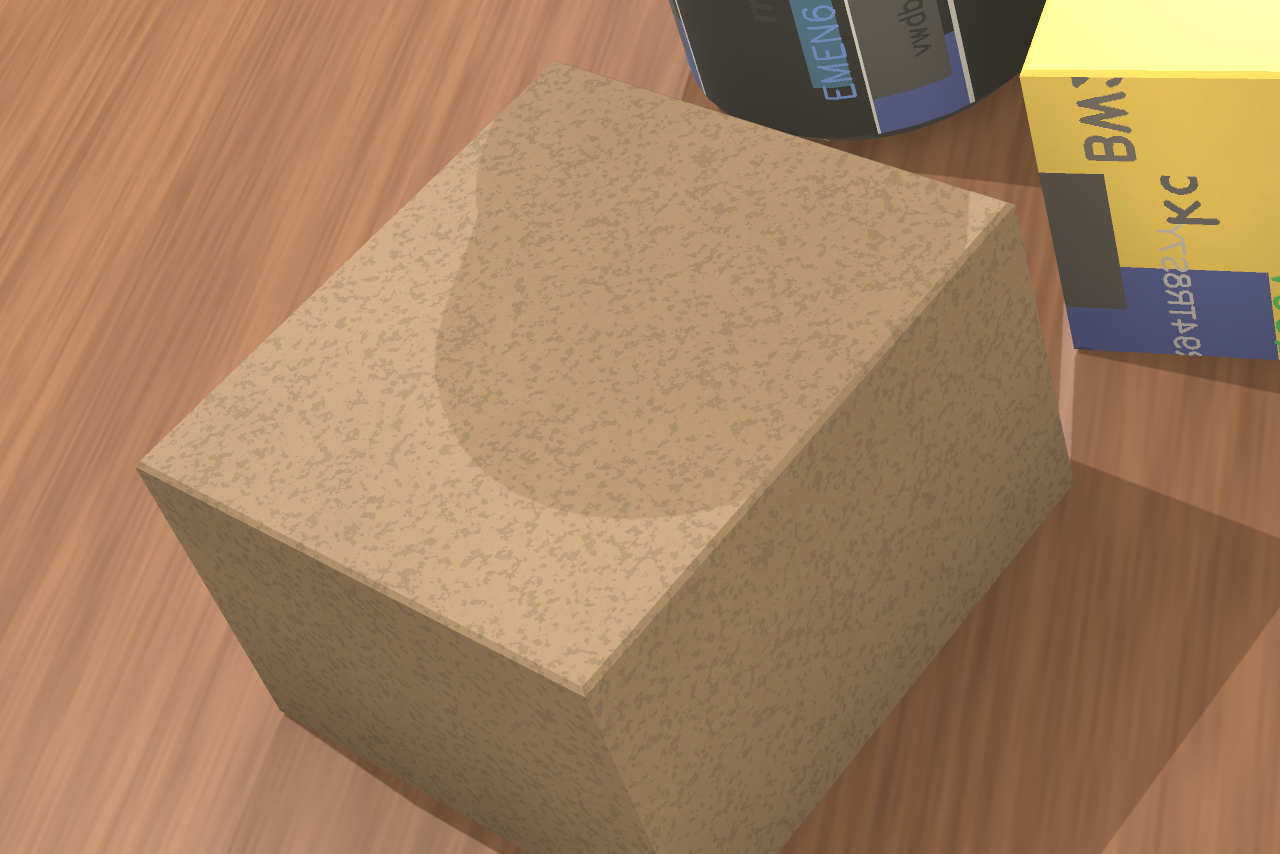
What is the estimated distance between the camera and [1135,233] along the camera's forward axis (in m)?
0.405

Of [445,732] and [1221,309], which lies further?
[1221,309]

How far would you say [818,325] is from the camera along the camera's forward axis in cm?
35.9

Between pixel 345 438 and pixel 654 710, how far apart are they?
66 millimetres

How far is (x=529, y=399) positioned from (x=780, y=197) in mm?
51

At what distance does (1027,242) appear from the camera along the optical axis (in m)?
0.452

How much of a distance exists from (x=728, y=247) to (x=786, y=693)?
0.067 m

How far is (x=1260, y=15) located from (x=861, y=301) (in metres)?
0.079

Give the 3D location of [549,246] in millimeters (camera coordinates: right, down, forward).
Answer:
(-14, -28, 387)

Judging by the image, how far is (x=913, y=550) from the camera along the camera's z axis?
37.6 centimetres

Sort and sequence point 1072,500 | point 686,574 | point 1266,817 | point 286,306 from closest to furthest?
point 686,574 < point 1266,817 < point 1072,500 < point 286,306

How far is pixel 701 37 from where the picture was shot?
0.478m

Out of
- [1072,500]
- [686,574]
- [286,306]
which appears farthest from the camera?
[286,306]

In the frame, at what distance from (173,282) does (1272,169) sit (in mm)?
228

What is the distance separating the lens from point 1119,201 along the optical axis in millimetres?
401

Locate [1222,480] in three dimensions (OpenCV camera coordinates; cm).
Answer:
(9.3, 0.9, 40.2)

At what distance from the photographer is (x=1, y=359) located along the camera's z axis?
1.663 feet

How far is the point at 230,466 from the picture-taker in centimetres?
37.1

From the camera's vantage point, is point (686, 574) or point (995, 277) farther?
point (995, 277)

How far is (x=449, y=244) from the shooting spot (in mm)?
394

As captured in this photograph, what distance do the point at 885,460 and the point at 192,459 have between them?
10.2 cm

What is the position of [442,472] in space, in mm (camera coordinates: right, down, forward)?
(-28, 6, 359)
